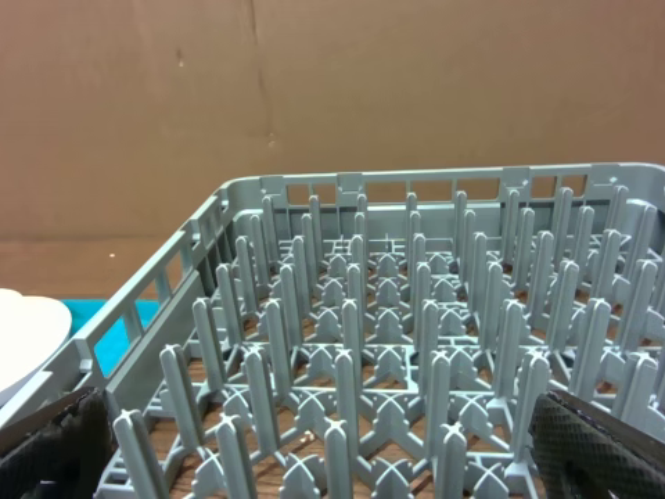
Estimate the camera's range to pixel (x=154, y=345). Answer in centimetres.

Approximately 33.3 cm.

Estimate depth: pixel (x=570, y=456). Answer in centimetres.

About 8.3 cm from the camera.

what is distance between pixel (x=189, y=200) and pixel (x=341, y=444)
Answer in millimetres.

Approximately 499 mm.

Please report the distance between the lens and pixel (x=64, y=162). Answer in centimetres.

62.6 cm from the camera.

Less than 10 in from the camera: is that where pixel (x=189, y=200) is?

No.

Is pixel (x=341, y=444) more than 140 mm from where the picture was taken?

Yes.

